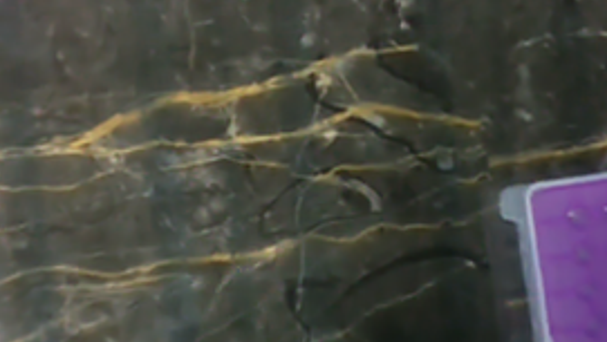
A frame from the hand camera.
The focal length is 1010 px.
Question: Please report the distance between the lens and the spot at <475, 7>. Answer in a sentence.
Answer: I'd say 288 mm.

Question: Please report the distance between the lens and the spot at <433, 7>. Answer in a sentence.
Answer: I'd say 289 mm.

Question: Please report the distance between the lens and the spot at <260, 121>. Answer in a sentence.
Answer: I'd say 289 mm.

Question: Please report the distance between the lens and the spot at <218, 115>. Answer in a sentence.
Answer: I'd say 290 mm.

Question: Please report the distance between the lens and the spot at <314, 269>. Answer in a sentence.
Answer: I'd say 289 mm.

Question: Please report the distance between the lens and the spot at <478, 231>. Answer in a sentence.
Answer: I'd say 288 mm.

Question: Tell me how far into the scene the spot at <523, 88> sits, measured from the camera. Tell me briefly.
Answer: Around 288 mm.

